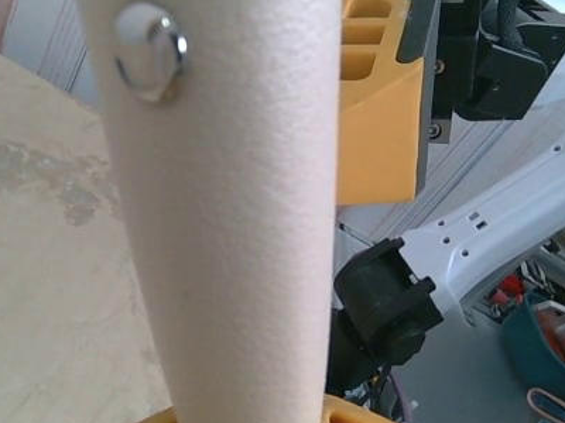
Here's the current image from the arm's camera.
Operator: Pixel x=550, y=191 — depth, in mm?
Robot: 448
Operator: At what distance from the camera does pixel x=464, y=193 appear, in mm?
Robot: 795
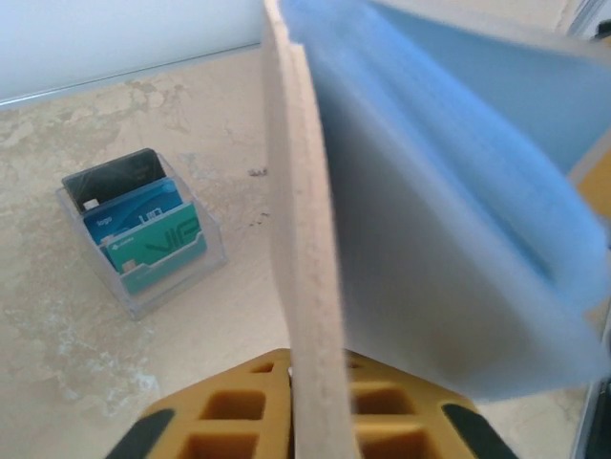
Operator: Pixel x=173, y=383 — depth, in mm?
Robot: 299
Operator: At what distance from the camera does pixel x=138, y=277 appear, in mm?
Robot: 331
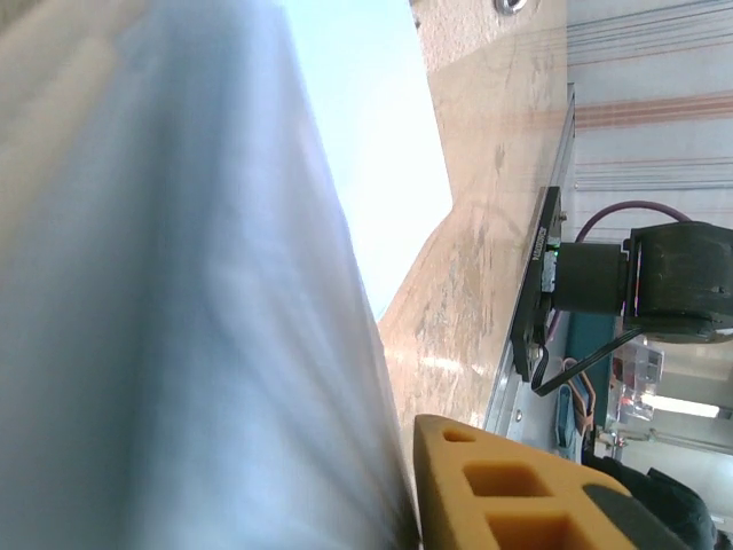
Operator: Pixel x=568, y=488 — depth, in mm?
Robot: 61
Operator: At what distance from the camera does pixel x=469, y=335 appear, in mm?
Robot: 235
